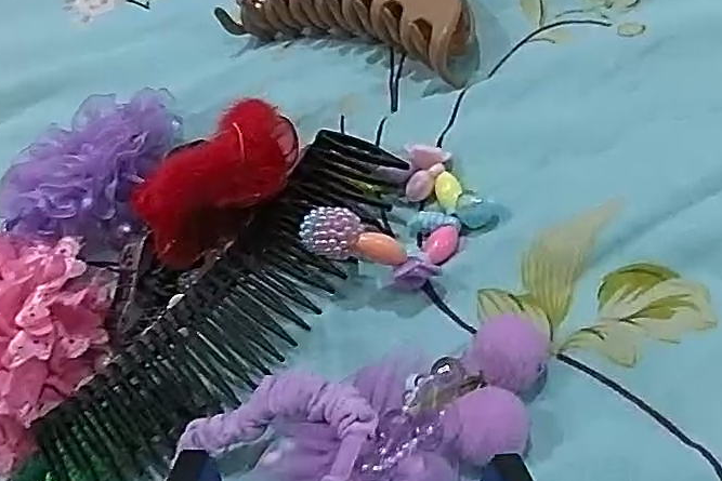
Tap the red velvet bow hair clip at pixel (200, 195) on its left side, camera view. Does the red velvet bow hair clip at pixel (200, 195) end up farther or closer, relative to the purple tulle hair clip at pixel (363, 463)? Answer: closer
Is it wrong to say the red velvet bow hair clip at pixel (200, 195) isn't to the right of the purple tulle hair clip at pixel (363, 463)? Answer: no
